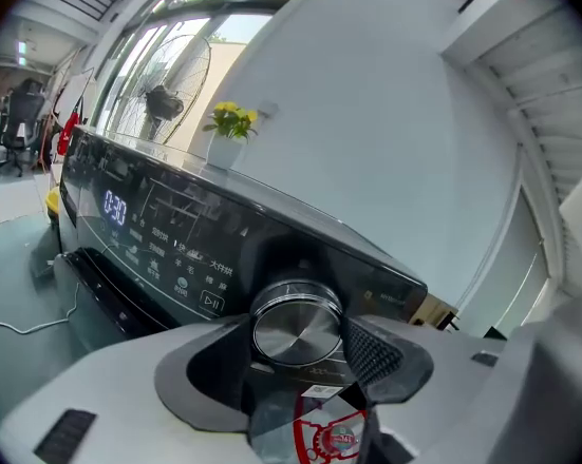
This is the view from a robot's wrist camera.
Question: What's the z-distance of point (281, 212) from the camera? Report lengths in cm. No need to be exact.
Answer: 10 centimeters

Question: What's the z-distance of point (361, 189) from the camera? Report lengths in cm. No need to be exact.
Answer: 81 centimeters

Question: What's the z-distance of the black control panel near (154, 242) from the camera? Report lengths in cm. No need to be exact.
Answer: 10 centimeters

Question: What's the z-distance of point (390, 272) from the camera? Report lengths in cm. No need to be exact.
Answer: 10 centimeters

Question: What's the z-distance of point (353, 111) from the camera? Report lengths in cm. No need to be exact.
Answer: 73 centimeters

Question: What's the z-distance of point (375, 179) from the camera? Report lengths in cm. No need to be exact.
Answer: 80 centimeters

